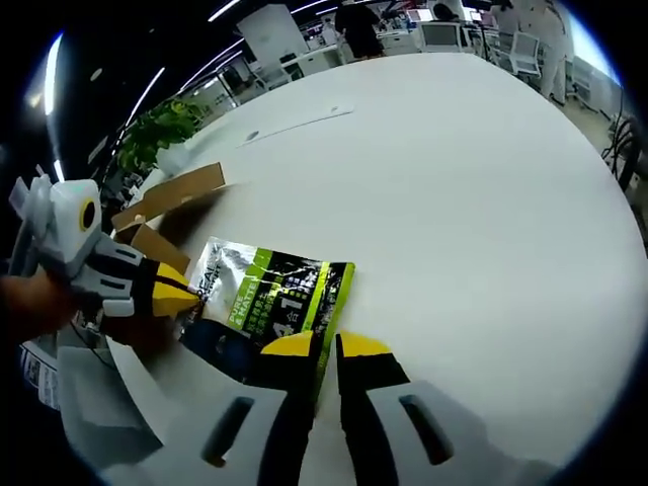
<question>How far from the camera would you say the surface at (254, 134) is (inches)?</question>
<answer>Looks like 17.9 in.</answer>
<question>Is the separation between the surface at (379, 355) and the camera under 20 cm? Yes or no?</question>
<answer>Yes.</answer>
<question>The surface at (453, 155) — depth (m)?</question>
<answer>Looks like 0.184 m.</answer>
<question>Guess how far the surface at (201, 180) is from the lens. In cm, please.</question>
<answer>Around 27.0 cm.</answer>
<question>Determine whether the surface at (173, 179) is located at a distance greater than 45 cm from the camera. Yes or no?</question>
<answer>No.</answer>
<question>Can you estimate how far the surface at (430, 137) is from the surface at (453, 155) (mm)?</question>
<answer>It comes to 45 mm.</answer>
